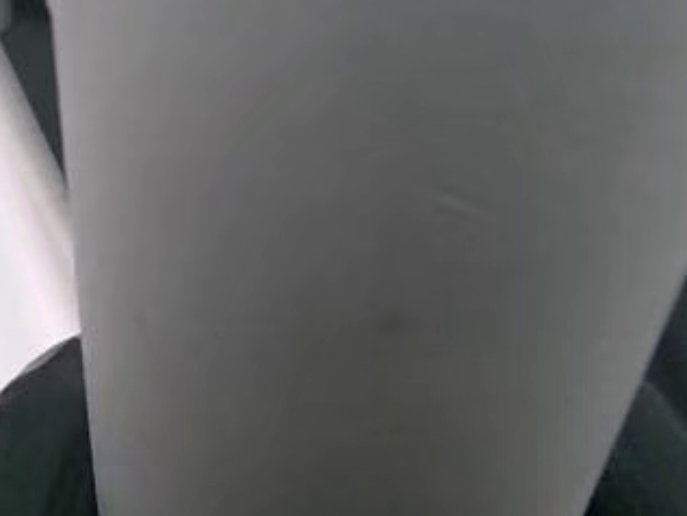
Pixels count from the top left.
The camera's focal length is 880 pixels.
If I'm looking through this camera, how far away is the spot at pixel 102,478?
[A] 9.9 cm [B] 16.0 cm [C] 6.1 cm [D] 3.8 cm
C

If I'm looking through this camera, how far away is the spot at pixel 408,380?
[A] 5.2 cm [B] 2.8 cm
A

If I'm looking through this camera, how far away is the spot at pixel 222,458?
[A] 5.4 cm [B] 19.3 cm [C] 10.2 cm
A

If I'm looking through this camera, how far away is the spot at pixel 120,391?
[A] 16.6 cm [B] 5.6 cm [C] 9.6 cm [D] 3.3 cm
B

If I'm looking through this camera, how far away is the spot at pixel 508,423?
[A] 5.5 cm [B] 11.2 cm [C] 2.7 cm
A

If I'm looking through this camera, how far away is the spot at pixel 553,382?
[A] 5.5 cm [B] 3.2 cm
A

